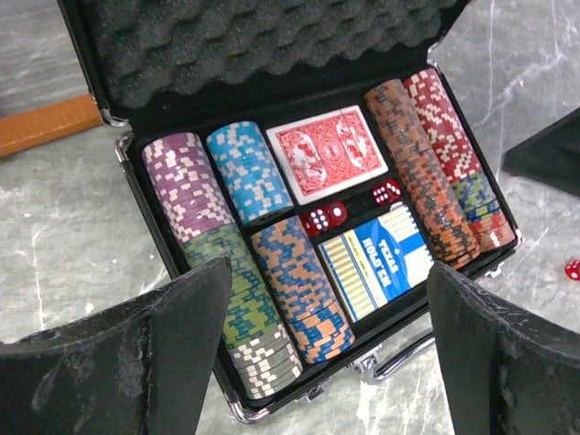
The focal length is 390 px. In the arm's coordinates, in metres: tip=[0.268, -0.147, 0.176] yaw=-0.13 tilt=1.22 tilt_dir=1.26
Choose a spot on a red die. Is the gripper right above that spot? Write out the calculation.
Red die: at (316, 217)
Going straight down, the gripper lands at: (255, 293)
Offset right in the image ≈ 0.046 m
Offset up in the image ≈ 0.062 m
Image right, in the arm's axes = (cos(yaw), sin(yaw)) = (cos(-0.13), sin(-0.13)) = (0.992, -0.130)
Image up, in the arm's axes = (-sin(yaw), cos(yaw)) = (0.130, 0.992)
Move = offset right * image right + offset up * image up = 0.046 * (0.992, -0.130) + 0.062 * (0.130, 0.992) = (0.054, 0.056) m
Target = tip + move = (0.268, -0.147) + (0.054, 0.056) = (0.322, -0.091) m
Distance to move = sqrt(0.054^2 + 0.056^2) = 0.078 m
Lined up (within 0.02 m)? 0.078 >= 0.02, so no
